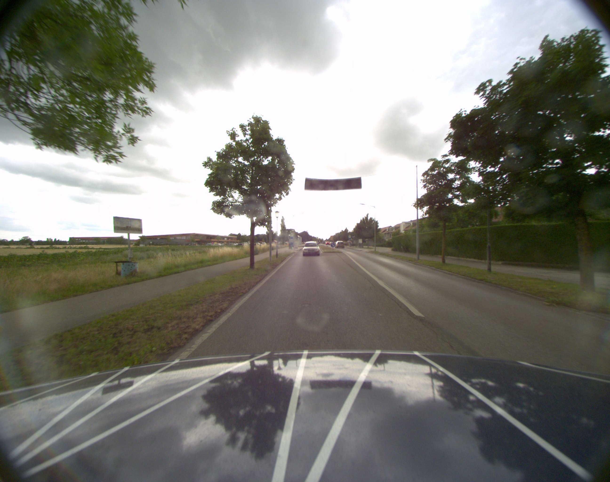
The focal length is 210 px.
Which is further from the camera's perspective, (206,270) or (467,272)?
(206,270)

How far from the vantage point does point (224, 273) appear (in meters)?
11.6

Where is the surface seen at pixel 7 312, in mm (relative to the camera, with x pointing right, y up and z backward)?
(-7403, -1712, -5303)

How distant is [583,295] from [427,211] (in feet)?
26.4

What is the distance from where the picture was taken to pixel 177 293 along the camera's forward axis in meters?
7.18

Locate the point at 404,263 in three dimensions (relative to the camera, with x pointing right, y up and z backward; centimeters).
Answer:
(691, -145, -1506)

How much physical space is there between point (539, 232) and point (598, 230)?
1.79 m

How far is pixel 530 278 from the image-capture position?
865cm

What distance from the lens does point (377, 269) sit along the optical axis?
1195 centimetres

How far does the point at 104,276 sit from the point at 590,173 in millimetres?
16769

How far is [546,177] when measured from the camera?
5335 mm

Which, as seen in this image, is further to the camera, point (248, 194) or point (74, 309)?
point (248, 194)

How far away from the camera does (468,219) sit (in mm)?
24069

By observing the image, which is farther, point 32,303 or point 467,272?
point 467,272

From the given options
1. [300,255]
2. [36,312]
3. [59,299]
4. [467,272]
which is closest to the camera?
[36,312]

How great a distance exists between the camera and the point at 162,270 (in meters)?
11.3

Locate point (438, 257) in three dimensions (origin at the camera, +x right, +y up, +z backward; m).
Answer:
(11.07, -1.21, -17.93)

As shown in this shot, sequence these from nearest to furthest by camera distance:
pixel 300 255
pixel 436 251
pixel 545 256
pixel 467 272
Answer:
pixel 467 272 < pixel 545 256 < pixel 436 251 < pixel 300 255

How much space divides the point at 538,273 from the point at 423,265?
187 inches

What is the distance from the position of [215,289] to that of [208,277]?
10.8 feet

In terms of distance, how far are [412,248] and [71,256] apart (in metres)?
36.3

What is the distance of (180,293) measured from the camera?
7051mm

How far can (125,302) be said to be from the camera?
622 cm
